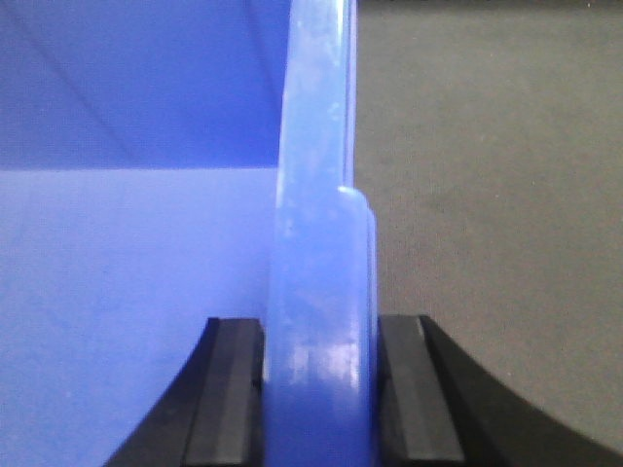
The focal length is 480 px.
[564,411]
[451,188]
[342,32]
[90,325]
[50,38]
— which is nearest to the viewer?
[342,32]

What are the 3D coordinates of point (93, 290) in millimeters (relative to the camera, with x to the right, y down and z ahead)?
(-131, 45, 291)

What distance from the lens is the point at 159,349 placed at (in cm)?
27.2

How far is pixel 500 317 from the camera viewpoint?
0.469 metres

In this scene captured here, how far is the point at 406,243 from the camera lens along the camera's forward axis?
54.0 cm

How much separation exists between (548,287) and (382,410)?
455 millimetres

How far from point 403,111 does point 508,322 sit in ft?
1.154

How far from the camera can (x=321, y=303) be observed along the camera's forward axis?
98 mm

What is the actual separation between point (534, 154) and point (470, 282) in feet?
0.774

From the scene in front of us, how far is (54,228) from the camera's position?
0.311 metres

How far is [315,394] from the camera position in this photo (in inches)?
3.69

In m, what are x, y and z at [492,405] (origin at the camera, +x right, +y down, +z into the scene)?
(0.028, 0.030, 0.076)

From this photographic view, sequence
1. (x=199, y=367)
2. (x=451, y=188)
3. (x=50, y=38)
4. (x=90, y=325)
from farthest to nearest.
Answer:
(x=451, y=188), (x=90, y=325), (x=50, y=38), (x=199, y=367)

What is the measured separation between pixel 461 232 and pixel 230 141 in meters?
0.337

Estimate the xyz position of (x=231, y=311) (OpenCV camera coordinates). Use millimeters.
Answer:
(-47, 57, 282)

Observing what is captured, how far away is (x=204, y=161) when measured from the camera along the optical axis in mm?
318

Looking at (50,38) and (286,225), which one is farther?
(50,38)

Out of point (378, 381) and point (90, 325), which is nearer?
point (378, 381)

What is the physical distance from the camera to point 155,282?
11.39 inches

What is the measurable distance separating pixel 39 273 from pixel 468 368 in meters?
0.287

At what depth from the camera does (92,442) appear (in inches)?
9.93

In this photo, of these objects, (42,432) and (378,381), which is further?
(42,432)

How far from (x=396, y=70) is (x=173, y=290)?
59.7 centimetres
